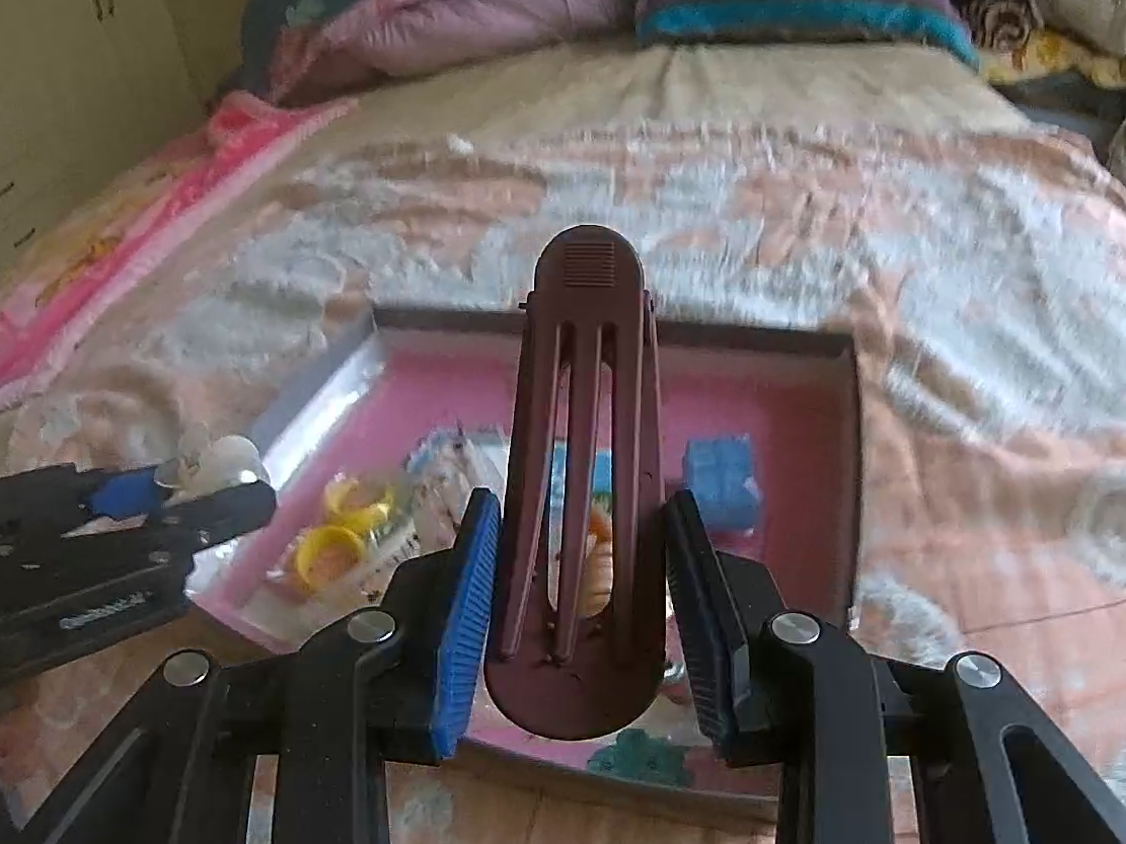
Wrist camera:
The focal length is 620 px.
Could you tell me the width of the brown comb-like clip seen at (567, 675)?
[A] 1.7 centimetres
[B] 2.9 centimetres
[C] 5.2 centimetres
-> B
